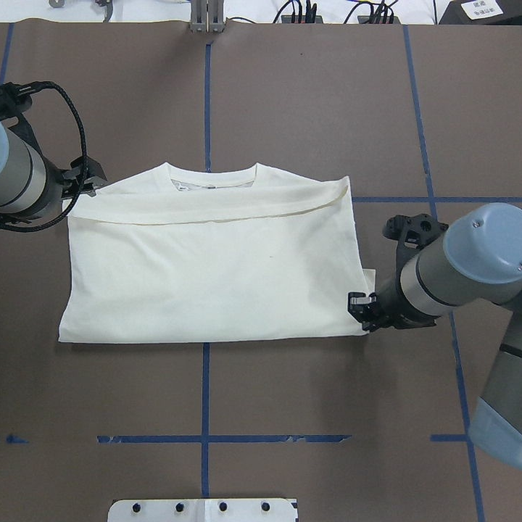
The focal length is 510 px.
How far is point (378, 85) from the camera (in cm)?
98.7
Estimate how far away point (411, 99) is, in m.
0.980
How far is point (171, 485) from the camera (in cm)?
73.5
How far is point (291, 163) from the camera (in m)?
0.927
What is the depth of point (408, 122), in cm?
96.7
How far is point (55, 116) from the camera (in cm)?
95.6
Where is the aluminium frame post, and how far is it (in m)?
(207, 16), 0.992 m
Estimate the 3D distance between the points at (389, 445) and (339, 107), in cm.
61.0
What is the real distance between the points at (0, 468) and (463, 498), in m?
0.672
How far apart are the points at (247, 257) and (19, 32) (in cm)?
66.3
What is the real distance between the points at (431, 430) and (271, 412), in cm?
24.2
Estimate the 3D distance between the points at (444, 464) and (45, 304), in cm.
66.3
